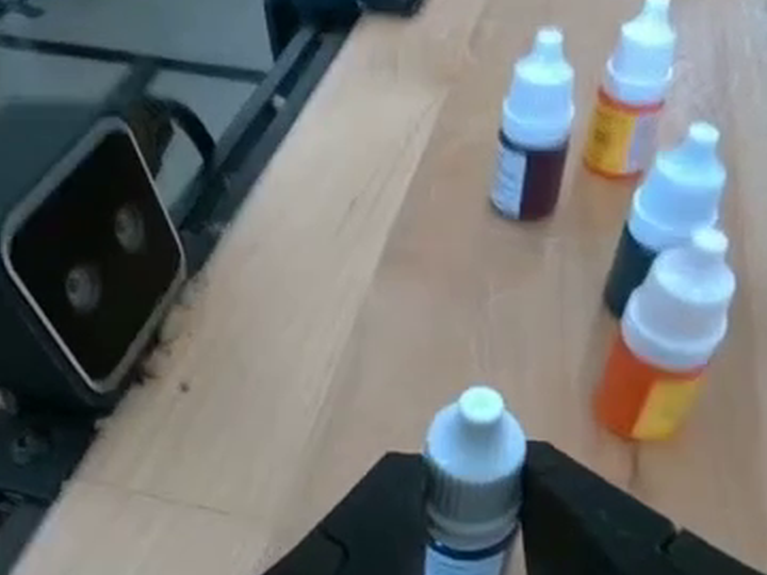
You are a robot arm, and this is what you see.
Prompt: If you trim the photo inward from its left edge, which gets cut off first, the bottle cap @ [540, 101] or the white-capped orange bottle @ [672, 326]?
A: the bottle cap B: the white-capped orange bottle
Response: A

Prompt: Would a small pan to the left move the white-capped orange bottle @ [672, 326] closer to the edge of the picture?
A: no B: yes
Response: B

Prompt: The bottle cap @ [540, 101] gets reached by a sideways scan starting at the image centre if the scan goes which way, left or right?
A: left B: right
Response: B

